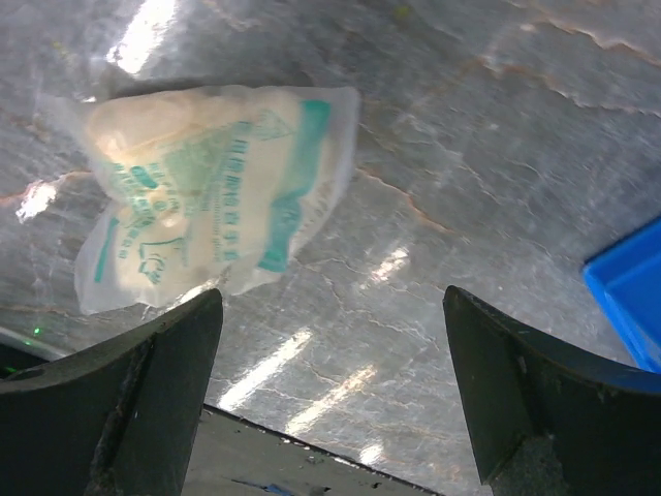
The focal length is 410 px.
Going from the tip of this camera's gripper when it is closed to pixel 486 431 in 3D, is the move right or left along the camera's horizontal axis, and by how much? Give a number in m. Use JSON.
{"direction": "right", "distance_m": 0.042}

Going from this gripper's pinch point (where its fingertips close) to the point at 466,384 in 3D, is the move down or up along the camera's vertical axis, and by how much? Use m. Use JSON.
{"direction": "down", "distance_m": 0.023}

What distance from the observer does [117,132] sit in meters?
0.129

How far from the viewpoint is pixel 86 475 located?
0.233 feet

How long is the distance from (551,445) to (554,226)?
15.2 cm

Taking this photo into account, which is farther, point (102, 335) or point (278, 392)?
point (278, 392)

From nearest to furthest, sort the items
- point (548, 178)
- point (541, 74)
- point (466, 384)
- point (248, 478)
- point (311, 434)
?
point (466, 384), point (541, 74), point (548, 178), point (311, 434), point (248, 478)

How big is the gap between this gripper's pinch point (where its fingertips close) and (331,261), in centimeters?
5.2

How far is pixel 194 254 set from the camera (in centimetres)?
12.9

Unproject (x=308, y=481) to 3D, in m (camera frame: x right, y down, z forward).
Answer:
(-0.023, 0.189, 0.328)

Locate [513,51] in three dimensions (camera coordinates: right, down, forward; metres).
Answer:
(0.067, -0.075, 0.151)

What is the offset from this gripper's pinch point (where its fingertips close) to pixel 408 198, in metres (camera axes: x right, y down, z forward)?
(0.034, -0.042, 0.034)

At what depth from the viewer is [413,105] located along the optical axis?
159 millimetres

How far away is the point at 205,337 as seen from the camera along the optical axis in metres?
0.131

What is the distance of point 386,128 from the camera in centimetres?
16.3

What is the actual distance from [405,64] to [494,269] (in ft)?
0.388

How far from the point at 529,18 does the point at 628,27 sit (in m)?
0.040

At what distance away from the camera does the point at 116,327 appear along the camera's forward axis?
209 mm

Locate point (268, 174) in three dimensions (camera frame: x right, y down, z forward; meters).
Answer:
(-0.022, -0.024, 0.128)

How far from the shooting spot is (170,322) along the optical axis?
0.354 feet

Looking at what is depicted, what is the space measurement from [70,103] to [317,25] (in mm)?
93

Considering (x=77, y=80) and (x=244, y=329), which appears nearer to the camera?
(x=77, y=80)

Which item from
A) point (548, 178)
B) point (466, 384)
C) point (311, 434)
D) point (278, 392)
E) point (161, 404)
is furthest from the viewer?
point (311, 434)

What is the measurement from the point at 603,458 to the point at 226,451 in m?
0.277

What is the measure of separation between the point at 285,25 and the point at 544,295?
0.640 ft

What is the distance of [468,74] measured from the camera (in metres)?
0.154

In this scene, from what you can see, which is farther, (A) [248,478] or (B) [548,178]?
(A) [248,478]
